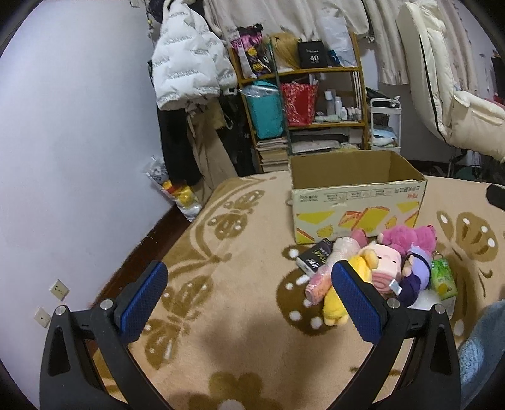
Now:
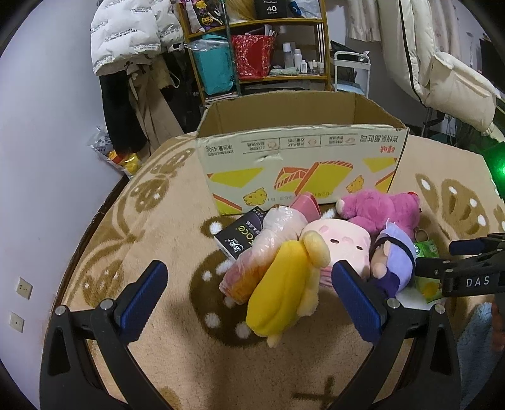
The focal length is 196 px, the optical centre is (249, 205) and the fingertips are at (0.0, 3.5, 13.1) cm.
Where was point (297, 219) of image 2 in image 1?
[355, 245]
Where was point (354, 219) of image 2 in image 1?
[390, 245]
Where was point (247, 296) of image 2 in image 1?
[323, 296]
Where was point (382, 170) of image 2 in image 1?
[409, 211]
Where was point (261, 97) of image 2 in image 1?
[325, 157]
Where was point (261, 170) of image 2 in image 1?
[333, 213]
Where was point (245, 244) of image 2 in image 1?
[320, 262]
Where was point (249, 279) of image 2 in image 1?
[326, 283]
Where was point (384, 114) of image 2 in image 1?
[411, 169]
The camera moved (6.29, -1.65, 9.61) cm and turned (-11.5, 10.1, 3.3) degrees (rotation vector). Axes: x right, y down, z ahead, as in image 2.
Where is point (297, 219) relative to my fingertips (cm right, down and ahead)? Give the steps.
Match in image 1: (355, 245)
Lens distortion: too large to triangulate
Depth by eye ≈ 19.1 cm
Right of the camera = (x − centre x) × depth ÷ focal length = (297 − 249) × 19.1 ÷ 196 = 4.7 cm
Down from the camera = (y − centre y) × depth ÷ focal length = (219 − 205) × 19.1 ÷ 196 = 1.4 cm
From the fingertips = (right, down, depth) − fingertips = (4.7, 1.4, 19.1) − (0.0, 3.5, 13.1) = (4.7, -2.1, 6.0) cm
Would the fingertips close on that exact spot? no
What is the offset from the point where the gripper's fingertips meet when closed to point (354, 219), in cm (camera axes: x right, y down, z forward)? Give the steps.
Match in image 1: (390, 245)
Lens distortion: too large to triangulate
Depth by eye ≈ 20.0 cm
Right of the camera ≈ 12.0 cm
Down from the camera ≈ 1.5 cm
From the fingertips = (right, down, depth) − fingertips = (12.0, 1.5, 20.0) − (0.0, 3.5, 13.1) = (12.0, -2.0, 6.9) cm
Would the fingertips close on that exact spot? no
